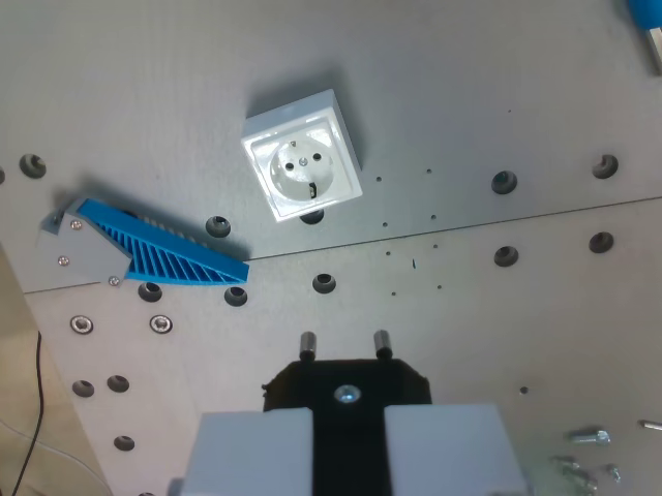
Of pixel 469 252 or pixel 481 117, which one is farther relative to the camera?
pixel 469 252

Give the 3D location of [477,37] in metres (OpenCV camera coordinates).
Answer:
(0.096, -0.138, 0.408)

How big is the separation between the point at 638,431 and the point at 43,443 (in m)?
1.465

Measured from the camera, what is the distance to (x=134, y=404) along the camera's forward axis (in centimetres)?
54.1

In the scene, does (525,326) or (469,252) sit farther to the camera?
(525,326)

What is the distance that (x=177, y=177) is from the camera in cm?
44.9

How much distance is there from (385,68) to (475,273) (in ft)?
0.566

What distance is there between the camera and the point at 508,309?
1.657ft

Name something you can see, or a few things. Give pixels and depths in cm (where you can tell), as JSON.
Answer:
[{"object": "white socket", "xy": [302, 156], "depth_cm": 40.6}, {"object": "black plug", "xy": [347, 391]}, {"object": "blue ribbed wedge", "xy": [171, 254], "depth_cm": 44.3}, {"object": "grey bracket", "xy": [74, 256], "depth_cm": 43.3}, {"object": "table", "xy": [497, 93], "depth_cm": 42.5}]

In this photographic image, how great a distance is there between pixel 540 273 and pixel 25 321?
1279 mm

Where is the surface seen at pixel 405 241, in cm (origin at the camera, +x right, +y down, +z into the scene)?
(5.9, -0.9, 47.5)

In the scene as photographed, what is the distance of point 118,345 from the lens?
51.4 cm

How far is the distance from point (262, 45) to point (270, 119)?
1.88 inches

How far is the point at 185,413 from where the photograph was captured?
0.547 meters

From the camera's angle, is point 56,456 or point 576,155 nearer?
point 576,155

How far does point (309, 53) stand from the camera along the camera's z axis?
1.347ft

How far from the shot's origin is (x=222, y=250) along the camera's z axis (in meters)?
0.476

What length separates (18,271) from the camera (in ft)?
1.586
